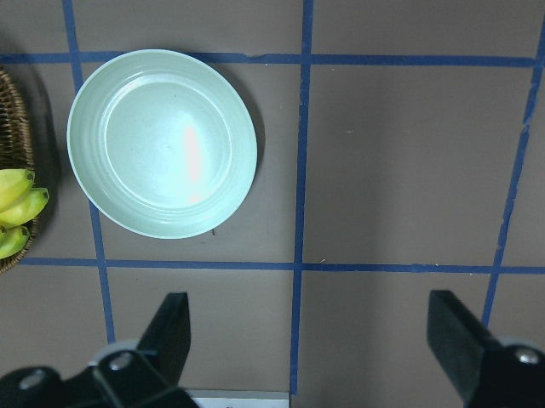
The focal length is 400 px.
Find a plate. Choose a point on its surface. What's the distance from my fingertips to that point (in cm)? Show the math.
Where the fingertips would meet: pixel (308, 299), depth ≈ 15.9 cm
Plate: pixel (163, 149), depth ≈ 42.9 cm
Ahead = object depth - fingertip depth = 42.9 - 15.9 = 27.0 cm
Right of the fingertips ≈ -13.6 cm
Down from the fingertips ≈ -9.7 cm
Total distance = √(ahead² + right² + down²) = √(27.0² + (-13.6)² + (-9.7)²) = 31.7 cm
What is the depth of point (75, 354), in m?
0.525
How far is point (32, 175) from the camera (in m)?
0.373
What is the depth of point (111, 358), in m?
0.098
